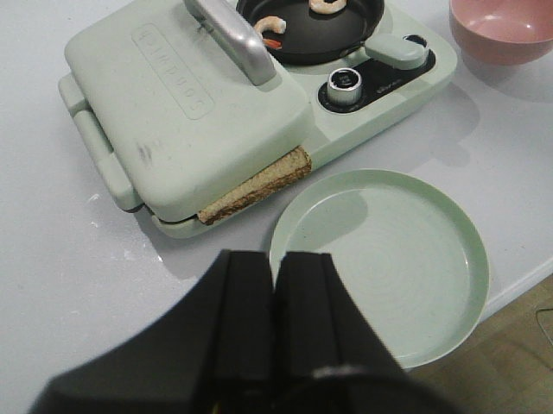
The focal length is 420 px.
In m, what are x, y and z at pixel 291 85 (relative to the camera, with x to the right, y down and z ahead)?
(0.012, -0.086, 0.358)

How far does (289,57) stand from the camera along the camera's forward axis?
442mm

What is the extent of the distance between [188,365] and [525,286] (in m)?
0.374

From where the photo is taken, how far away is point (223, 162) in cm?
33.9

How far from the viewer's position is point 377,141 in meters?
0.463

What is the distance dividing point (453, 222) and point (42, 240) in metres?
0.404

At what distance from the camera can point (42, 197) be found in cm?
46.8

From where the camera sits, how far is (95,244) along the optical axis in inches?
16.87

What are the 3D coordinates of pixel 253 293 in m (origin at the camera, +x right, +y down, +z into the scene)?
(-0.005, 0.024, 0.095)

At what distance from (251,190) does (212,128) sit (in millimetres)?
61

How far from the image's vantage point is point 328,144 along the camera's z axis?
395 mm

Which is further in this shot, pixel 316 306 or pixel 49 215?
pixel 49 215

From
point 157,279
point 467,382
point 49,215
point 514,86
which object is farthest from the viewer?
point 467,382

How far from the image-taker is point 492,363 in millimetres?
1047

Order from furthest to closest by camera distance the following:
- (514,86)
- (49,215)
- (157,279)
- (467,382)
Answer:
(467,382) → (514,86) → (49,215) → (157,279)

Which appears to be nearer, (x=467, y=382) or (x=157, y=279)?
(x=157, y=279)

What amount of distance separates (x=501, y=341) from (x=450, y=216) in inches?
34.42

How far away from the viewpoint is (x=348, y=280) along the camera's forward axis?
37.5 cm

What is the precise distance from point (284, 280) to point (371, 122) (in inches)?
12.96

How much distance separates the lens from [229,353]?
76mm

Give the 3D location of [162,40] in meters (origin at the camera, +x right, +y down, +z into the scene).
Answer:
(-0.111, -0.143, 0.415)

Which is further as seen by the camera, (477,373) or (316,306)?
(477,373)

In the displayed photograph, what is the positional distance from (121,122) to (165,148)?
57 mm
